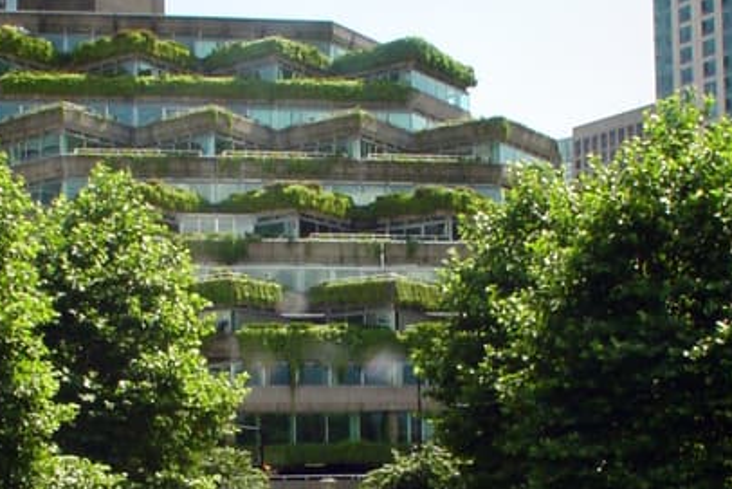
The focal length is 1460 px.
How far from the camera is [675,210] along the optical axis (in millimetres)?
32352

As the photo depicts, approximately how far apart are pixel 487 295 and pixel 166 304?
9161 millimetres

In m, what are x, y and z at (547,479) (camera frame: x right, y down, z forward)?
(3.90, 5.07, 32.14)

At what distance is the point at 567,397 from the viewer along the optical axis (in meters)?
32.8

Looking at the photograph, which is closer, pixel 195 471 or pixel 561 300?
pixel 561 300

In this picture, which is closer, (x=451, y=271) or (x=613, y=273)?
(x=613, y=273)

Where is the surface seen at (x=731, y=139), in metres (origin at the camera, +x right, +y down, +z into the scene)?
(8.26, -2.38, 33.75)

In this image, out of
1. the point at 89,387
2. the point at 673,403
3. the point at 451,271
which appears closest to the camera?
the point at 673,403

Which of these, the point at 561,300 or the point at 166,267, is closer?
the point at 561,300

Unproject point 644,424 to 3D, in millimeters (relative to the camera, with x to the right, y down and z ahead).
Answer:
(5881, 3814, 31570)

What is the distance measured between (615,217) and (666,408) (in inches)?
176

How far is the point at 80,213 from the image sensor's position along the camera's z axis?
4191 centimetres

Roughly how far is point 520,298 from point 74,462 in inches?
470

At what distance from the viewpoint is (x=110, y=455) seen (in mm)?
38562

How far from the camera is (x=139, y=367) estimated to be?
3858cm

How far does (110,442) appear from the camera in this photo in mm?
38491

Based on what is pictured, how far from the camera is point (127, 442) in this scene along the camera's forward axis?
38.6 m

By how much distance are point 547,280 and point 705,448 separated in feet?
17.2

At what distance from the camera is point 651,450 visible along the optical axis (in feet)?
102

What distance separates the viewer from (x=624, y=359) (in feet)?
104

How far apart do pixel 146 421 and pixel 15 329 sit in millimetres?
8253

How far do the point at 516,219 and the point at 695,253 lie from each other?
11.7 m

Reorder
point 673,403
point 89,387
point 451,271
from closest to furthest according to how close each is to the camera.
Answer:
point 673,403
point 89,387
point 451,271
